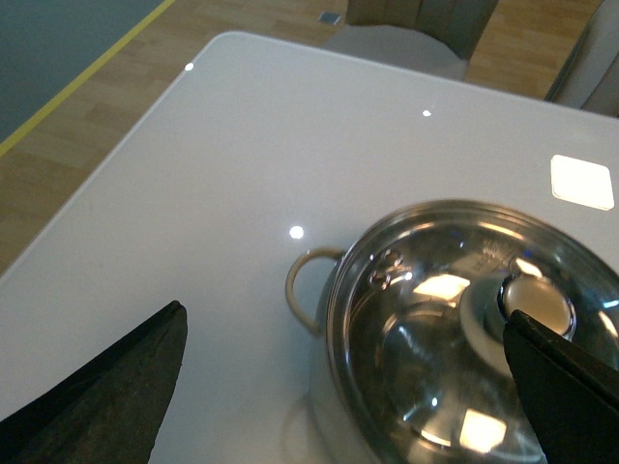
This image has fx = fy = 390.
How much lateral travel brings the tool tip in line with the knob seen at (537, 304)? Don't use digits. right: twelve centimetres
How far is the pot seen at (333, 388) beyond where the jaws currently end, along the gripper axis? Don't use digits. nine centimetres
I'd like to know the vertical offset, gripper frame, from my fingers' line to the pot seen at (333, 388). Don't use digits. down: fourteen centimetres
How much approach distance remains between the fingertips and the knob seen at (537, 304)? Don't use digits. nine centimetres
